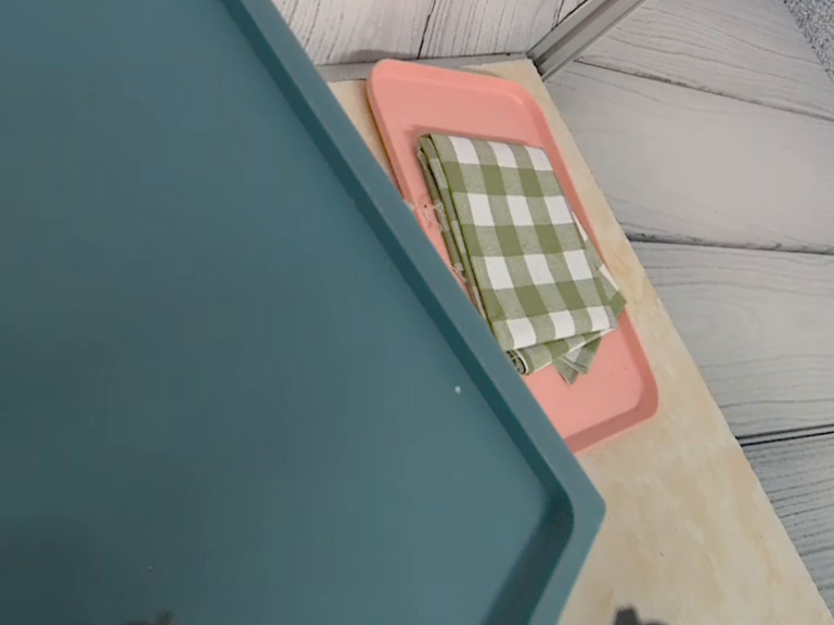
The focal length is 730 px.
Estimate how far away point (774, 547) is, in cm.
64.6
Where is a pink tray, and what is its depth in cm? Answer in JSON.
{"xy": [424, 100], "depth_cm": 56.9}
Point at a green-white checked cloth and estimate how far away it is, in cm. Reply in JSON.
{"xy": [533, 271], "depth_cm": 55.0}
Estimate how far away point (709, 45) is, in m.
0.685
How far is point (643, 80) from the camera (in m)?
0.724
